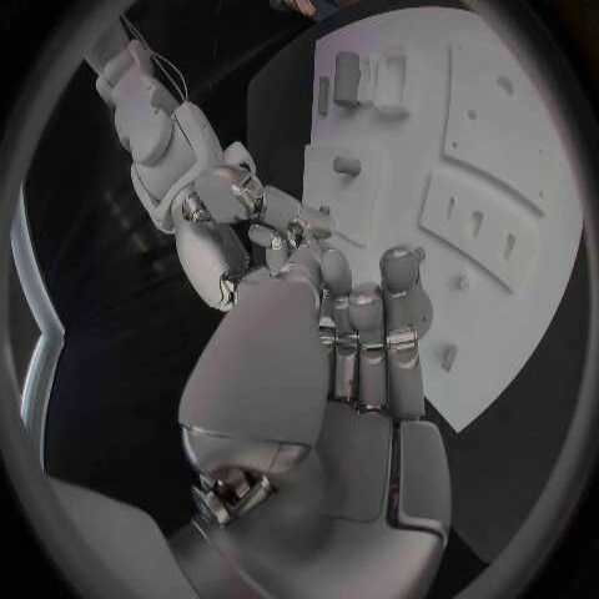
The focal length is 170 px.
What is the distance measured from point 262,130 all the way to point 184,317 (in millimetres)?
1208

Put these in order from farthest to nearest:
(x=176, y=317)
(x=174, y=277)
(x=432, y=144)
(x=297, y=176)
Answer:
(x=174, y=277) → (x=176, y=317) → (x=297, y=176) → (x=432, y=144)

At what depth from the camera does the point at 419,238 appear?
0.531 feet

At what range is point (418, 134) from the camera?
0.397 ft

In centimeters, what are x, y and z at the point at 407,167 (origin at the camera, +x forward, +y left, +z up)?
(14.7, -12.0, 12.0)

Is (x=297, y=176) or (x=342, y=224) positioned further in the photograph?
(x=297, y=176)

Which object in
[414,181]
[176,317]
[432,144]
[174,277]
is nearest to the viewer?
[432,144]

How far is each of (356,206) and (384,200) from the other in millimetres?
41

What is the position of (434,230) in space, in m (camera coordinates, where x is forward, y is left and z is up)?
(0.138, -0.139, 0.058)

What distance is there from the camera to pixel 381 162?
169 mm

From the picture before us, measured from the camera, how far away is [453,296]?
0.143 metres

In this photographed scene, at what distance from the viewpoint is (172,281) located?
1354 millimetres

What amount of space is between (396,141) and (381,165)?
0.103 feet

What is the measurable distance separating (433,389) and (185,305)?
154.3 centimetres

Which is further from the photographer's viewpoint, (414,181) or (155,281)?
(155,281)

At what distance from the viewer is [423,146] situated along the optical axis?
4.82 inches

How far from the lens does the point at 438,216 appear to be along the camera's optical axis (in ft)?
0.429

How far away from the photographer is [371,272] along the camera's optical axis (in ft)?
0.777

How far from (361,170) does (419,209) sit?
0.275 ft

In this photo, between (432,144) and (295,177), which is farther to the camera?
(295,177)

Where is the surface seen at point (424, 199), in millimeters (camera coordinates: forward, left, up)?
(142, -134, 88)

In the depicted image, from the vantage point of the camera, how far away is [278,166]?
366 mm

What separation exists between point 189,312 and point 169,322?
0.581ft
